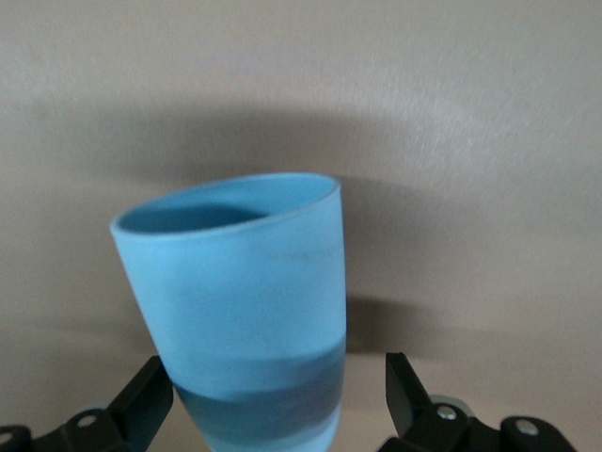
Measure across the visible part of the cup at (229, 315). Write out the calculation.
True span ~ 6.5 cm
Opposite edges: (145, 319), (345, 310)
Span in pixels = sqrt((345 - 145)**2 + (319 - 310)**2) = 200 px
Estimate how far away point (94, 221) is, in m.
0.17
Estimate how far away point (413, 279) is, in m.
0.16
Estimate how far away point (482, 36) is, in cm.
13.6
